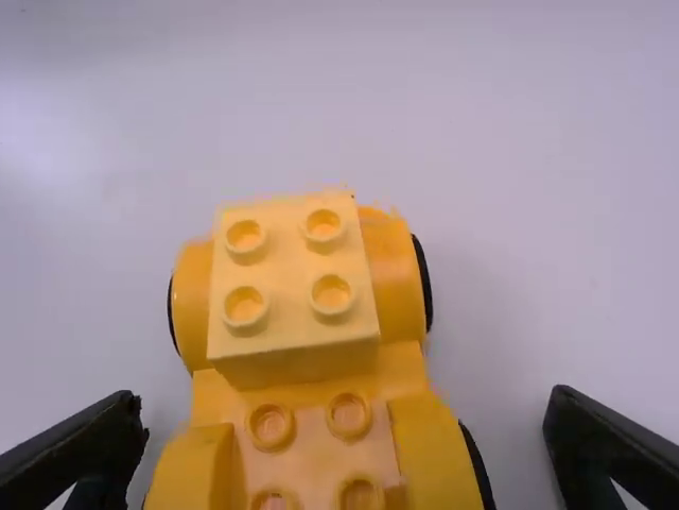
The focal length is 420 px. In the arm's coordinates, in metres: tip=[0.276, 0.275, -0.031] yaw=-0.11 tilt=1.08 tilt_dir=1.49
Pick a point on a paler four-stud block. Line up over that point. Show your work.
Paler four-stud block: at (292, 276)
Where the gripper would land: (343, 412)
Gap right in the picture ≈ -0.008 m
Gap up in the picture ≈ 0.018 m
Picture right, in the arm's axes = (cos(yaw), sin(yaw)) = (cos(-0.11), sin(-0.11)) = (0.994, -0.110)
Picture up, in the arm's axes = (-sin(yaw), cos(yaw)) = (0.110, 0.994)
Move = gap right · picture right + gap up · picture up = -0.008 · (0.994, -0.110) + 0.018 · (0.110, 0.994) = (-0.006, 0.019) m
New position = tip + move = (0.276, 0.275) + (-0.006, 0.019) = (0.270, 0.294) m
Length of the move = √((-0.006)² + 0.019²) = 0.01992 m
Lined up to begin with (within 0.02 m)? 0.01992 < 0.02, so yes
